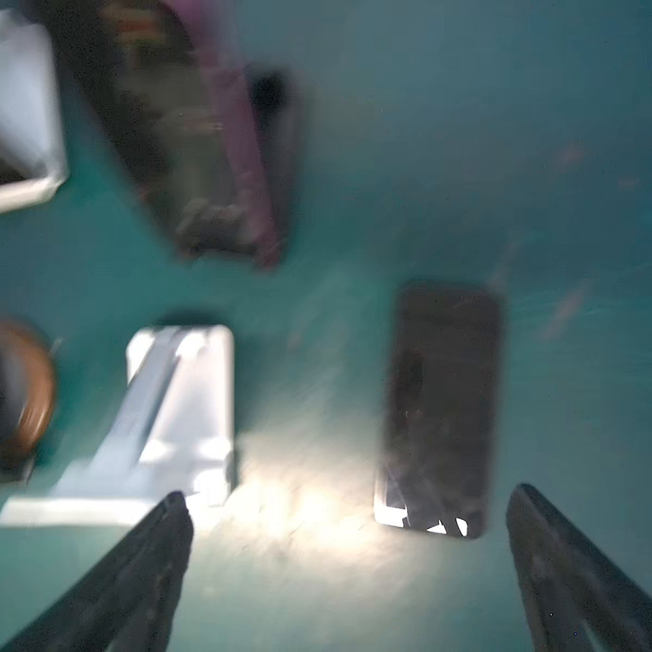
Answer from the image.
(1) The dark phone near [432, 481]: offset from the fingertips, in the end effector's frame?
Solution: 6.0 centimeters right, then 11.7 centimeters down, then 10.0 centimeters forward
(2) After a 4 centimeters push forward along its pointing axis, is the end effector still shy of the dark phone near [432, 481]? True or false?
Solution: true
